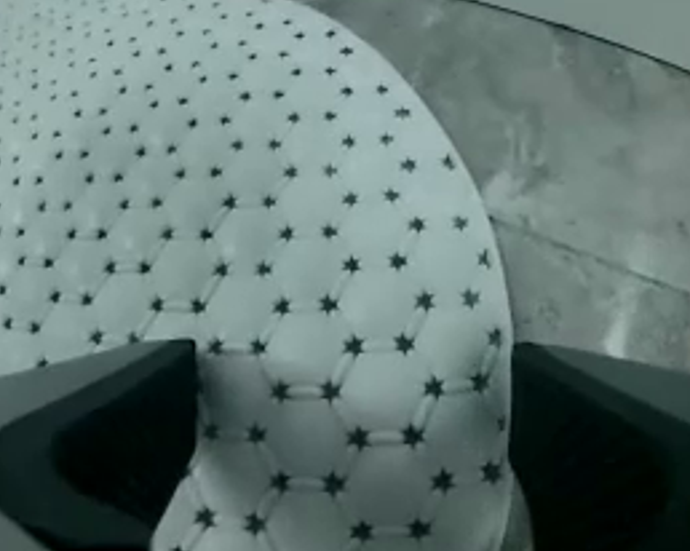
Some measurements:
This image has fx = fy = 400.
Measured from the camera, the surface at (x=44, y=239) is 11.8 cm away.
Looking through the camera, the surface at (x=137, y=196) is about 11.9 cm away.
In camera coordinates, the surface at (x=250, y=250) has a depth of 11.6 cm.
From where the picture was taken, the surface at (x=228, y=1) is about 13.3 cm away.
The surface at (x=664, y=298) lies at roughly 12.0 cm from the camera.
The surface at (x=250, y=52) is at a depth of 12.7 cm.
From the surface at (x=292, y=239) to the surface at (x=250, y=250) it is 1.3 cm.
